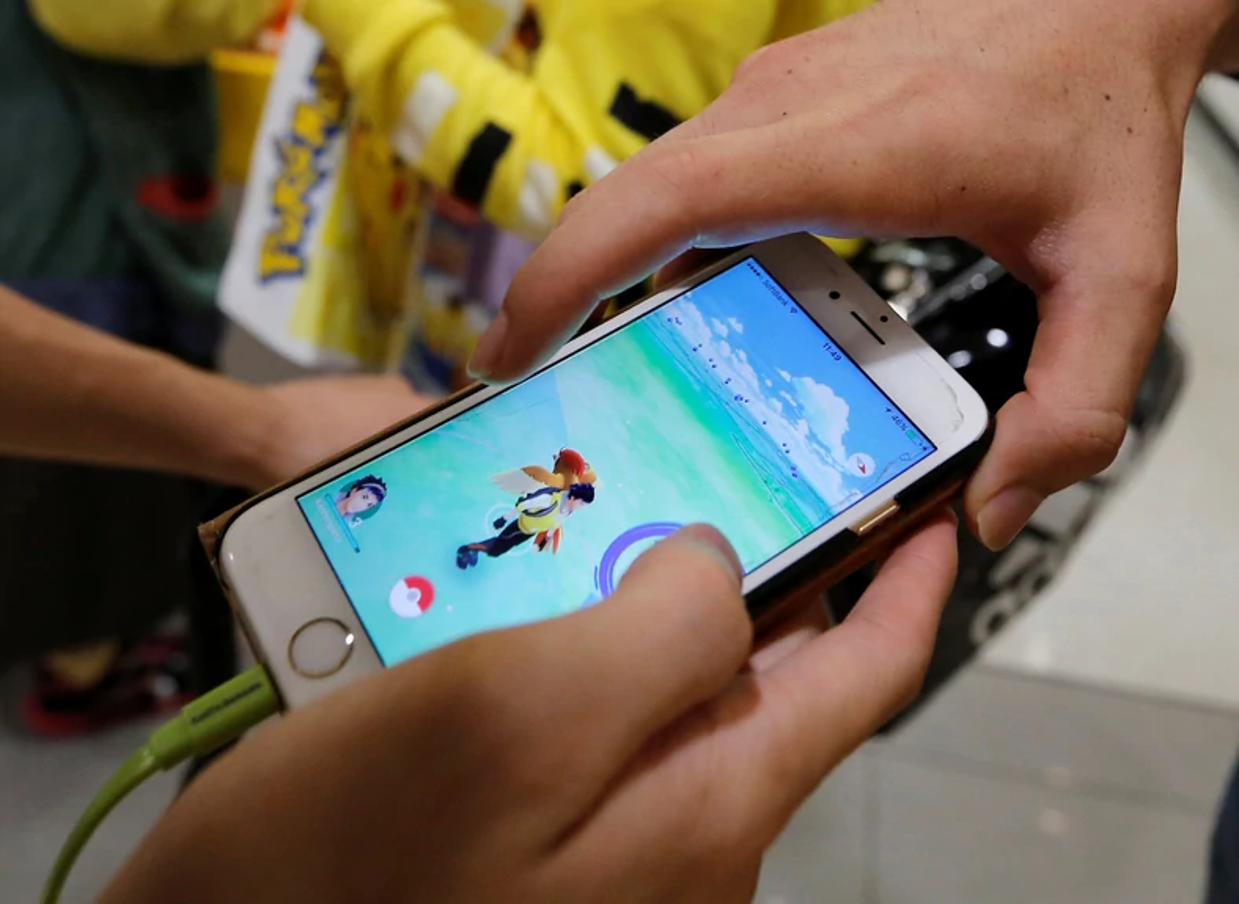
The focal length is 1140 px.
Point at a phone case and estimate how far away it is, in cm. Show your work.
Location: (771, 591)
Edge pixels: (198, 529), (941, 510)
Span in the image = sqrt((941 - 198)^2 + (529 - 510)^2) = 743 px
Physical span ≈ 13.2 cm
Distance from the camera = focal length * physical span / span in the image = 1140 * 13.2 / 743 = 20.3 cm
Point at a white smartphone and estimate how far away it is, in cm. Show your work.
Location: (609, 467)
Edge pixels: (238, 606), (936, 354)
Span in the image = sqrt((936 - 238)^2 + (606 - 354)^2) = 742 px
Physical span ≈ 13.8 cm
Distance from the camera = focal length * physical span / span in the image = 1140 * 13.8 / 742 = 21.2 cm
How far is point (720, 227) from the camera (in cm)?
19.5
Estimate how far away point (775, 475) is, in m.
0.21
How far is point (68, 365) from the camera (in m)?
0.25
